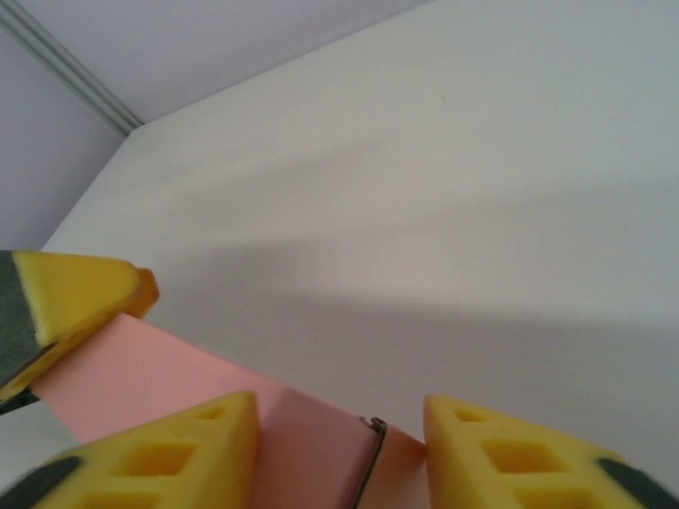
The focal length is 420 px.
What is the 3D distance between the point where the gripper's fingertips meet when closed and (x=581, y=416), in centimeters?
10.2

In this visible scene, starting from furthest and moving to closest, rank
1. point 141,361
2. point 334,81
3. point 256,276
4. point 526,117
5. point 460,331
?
point 334,81 > point 256,276 > point 526,117 > point 460,331 > point 141,361

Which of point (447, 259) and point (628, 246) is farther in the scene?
point (447, 259)

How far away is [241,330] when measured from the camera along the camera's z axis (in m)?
0.27

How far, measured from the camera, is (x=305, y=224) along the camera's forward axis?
0.986 ft

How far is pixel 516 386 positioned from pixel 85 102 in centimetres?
79.9

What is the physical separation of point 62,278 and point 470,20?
359 millimetres

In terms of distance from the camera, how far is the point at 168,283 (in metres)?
0.35

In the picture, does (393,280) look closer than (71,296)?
No

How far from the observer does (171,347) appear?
12.0 centimetres

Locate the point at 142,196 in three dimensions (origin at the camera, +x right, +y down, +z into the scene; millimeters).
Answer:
(-248, -71, 514)

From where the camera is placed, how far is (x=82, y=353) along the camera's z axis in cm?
13.7

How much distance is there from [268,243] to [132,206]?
295mm

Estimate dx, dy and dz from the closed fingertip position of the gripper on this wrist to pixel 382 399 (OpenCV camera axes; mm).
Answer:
(18, 31, 96)

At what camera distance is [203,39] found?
58.3cm

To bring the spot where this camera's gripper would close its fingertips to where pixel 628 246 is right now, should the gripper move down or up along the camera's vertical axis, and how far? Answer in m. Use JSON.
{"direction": "up", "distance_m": 0.039}

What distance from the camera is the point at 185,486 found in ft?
0.19

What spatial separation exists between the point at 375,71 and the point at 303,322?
25.8 centimetres

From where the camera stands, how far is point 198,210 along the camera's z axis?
1.332ft

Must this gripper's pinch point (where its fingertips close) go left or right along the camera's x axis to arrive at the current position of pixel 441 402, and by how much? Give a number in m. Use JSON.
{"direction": "right", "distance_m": 0.020}

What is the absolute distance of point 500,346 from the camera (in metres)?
0.18

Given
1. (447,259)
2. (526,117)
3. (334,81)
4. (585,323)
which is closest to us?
(585,323)

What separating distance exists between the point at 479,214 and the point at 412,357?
3.39 inches

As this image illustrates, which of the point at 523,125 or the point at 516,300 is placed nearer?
the point at 516,300

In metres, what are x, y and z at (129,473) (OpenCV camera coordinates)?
(-0.032, 0.034, 0.063)

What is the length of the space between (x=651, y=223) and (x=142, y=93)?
2.502 ft

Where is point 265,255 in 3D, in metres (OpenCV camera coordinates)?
(-0.056, 0.001, 0.304)
